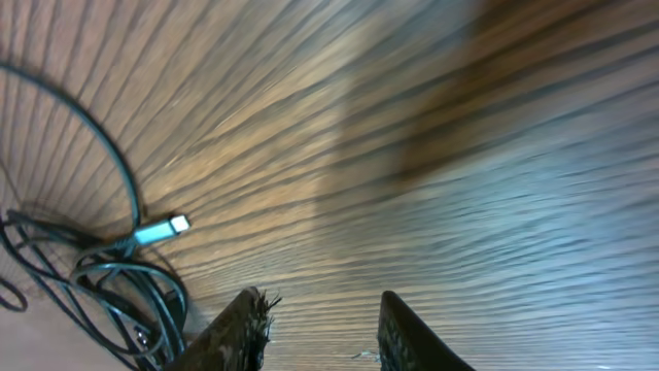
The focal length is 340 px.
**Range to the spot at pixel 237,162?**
Roughly 12.9 cm.

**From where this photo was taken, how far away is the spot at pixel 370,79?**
Around 9.3 cm.

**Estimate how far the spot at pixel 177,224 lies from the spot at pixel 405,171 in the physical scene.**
Just about 11.9 cm.

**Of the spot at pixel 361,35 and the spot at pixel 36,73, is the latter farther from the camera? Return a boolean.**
True

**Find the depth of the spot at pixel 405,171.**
Roughly 10.4 cm from the viewpoint.

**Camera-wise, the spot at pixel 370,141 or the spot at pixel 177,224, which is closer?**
the spot at pixel 370,141

